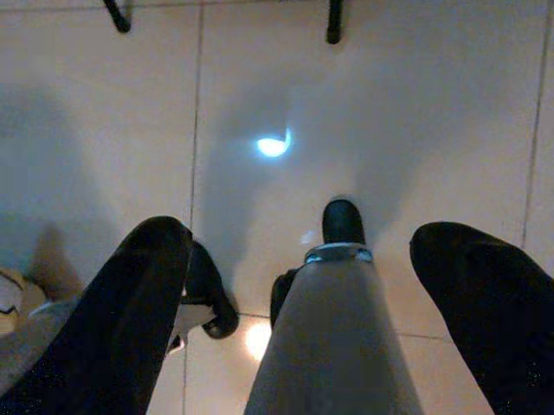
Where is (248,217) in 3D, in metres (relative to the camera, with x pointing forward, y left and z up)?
(0.618, 0.051, -0.025)

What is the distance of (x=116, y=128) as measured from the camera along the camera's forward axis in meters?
0.650

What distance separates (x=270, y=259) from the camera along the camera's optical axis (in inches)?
24.26

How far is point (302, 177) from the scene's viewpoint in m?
0.597

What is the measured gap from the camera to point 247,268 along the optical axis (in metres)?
0.623

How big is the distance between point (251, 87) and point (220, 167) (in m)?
0.146

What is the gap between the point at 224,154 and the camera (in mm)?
618

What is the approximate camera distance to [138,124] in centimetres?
64.1

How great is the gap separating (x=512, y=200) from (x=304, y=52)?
40.2cm

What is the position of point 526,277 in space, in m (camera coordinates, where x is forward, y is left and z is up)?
(0.069, -0.049, -0.014)

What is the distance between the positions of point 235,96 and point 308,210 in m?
0.232

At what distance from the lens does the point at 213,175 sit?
24.57 inches

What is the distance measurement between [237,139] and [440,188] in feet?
1.126

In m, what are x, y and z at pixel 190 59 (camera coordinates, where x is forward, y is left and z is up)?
(0.612, 0.153, 0.252)

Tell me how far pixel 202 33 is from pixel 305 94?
0.210 meters

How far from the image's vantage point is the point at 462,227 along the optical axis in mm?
91

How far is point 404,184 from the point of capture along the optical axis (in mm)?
568

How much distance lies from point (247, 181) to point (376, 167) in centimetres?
22.0
